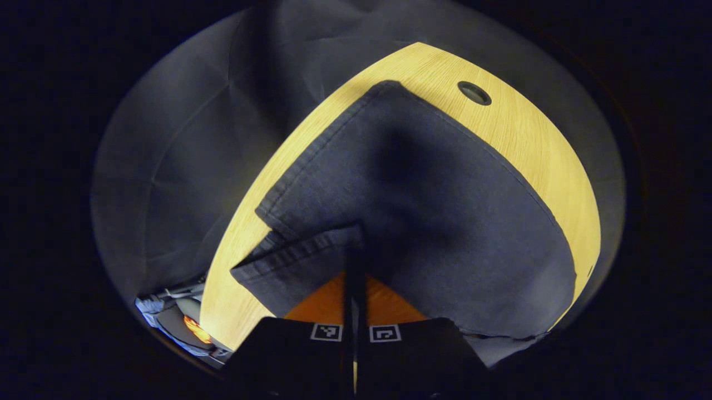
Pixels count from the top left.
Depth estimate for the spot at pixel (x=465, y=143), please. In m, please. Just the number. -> 0.146
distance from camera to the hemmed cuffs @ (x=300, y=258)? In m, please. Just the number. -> 0.147
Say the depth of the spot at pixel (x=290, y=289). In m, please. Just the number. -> 0.145
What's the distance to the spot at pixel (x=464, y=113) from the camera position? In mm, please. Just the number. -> 149
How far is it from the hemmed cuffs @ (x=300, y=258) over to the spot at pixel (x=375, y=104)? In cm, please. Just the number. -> 18.5
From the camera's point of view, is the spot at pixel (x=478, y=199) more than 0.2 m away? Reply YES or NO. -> NO
